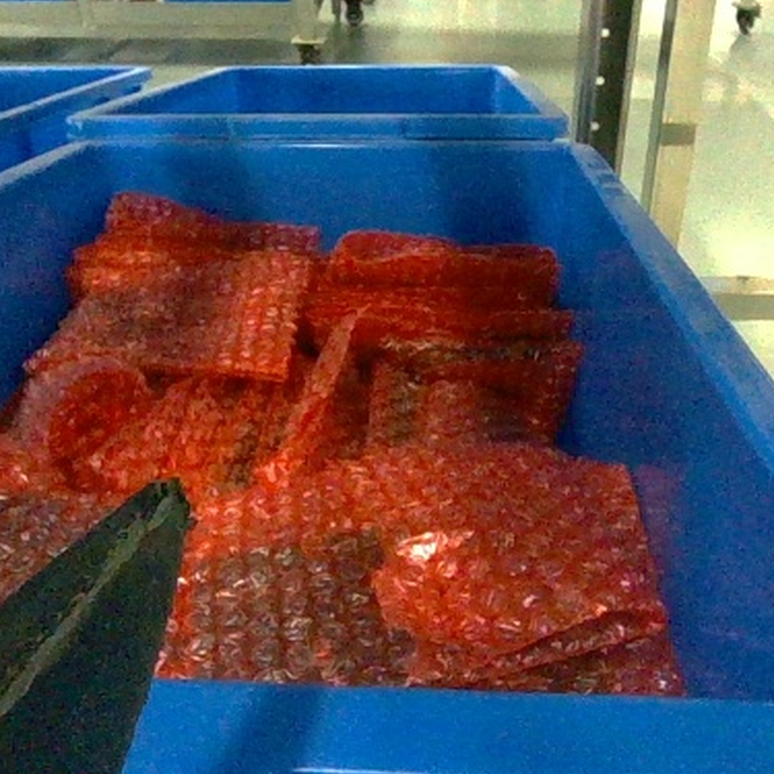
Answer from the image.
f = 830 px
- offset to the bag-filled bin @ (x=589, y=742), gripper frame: Right by 1.4cm, down by 4.7cm and back by 0.1cm.
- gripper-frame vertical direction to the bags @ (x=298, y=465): Down.
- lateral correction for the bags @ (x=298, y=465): Left by 6.7cm.
